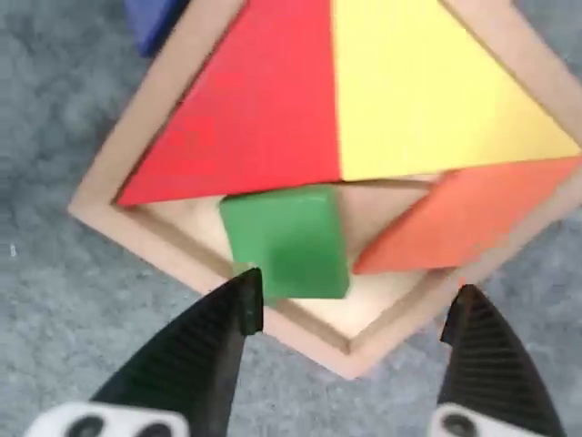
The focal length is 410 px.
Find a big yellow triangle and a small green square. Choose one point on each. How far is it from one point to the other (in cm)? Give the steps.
Big yellow triangle: at (427, 101), depth ≈ 11.5 cm
Small green square: at (286, 240), depth ≈ 12.9 cm
Gap across the image ≈ 5.7 cm
Depth gap = 12.9 - 11.5 = 1.4 cm
Total distance = √(gap across the image² + depth gap²) = √(5.7² + 1.4²) = 5.9 cm
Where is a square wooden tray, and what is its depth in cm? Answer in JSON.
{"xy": [146, 238], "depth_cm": 13.9}
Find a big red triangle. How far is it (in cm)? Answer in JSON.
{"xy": [255, 119], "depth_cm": 11.8}
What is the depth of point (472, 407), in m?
0.080
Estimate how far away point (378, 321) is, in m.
0.158
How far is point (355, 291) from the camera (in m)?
0.154
